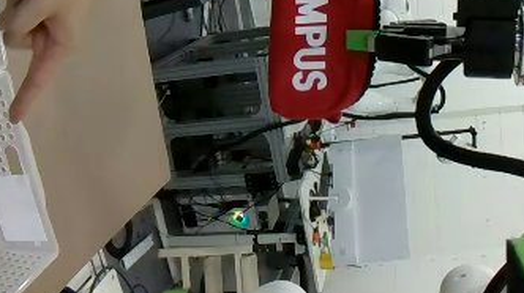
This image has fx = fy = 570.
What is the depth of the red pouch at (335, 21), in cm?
58.1
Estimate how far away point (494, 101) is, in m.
4.33
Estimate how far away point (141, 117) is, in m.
0.96
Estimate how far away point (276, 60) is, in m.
0.59
